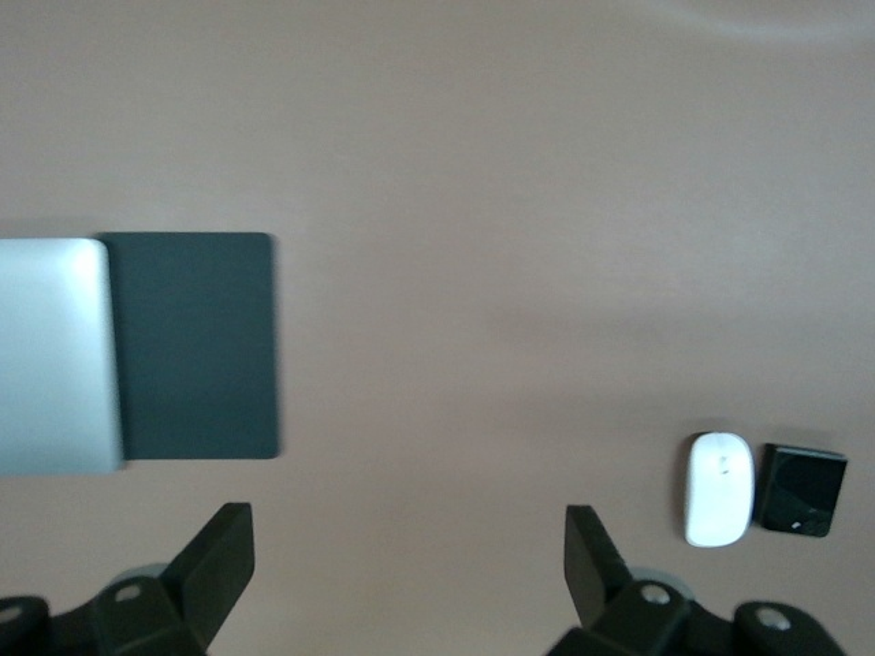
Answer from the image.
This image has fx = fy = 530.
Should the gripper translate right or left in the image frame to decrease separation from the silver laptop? left
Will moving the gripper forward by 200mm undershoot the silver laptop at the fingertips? yes
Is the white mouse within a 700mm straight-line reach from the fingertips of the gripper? yes
